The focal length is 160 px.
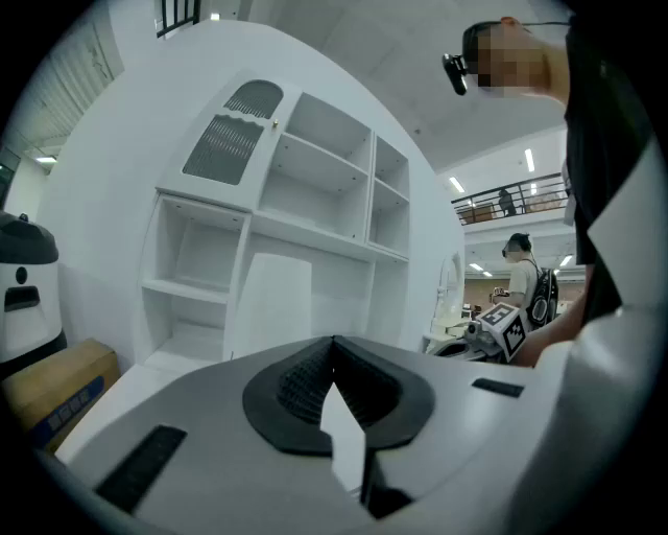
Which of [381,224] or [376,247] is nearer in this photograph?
[376,247]

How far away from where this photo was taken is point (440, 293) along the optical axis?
1288mm

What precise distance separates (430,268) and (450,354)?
115.2 centimetres

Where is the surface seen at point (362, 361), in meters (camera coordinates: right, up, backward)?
(0.016, -0.053, -0.078)

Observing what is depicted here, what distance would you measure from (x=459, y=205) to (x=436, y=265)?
11.007ft

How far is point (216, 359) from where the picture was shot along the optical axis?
42.1 cm

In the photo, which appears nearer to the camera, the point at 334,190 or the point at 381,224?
the point at 334,190

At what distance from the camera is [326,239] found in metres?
0.58

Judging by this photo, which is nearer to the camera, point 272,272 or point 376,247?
point 272,272

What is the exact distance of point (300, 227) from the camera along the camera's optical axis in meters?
0.48

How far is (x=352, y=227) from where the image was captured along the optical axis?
667mm

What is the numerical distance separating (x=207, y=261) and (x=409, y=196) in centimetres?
100.9

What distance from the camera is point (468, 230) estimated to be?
9.376 feet

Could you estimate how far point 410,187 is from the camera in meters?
0.77

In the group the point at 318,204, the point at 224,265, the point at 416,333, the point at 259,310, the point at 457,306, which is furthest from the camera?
the point at 457,306

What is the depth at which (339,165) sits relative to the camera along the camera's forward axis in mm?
587

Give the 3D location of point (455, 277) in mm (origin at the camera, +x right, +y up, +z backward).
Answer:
(1389, -141, -1534)

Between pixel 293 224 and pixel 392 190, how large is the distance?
51.6 cm

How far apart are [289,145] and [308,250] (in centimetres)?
45.8

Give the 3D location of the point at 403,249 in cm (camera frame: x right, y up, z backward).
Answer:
(35.5, 8.1, -76.1)

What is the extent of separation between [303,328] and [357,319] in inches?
26.89

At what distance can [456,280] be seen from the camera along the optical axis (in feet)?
5.00

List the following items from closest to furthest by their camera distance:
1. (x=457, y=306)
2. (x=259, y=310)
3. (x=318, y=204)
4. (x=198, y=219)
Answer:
(x=259, y=310)
(x=198, y=219)
(x=318, y=204)
(x=457, y=306)
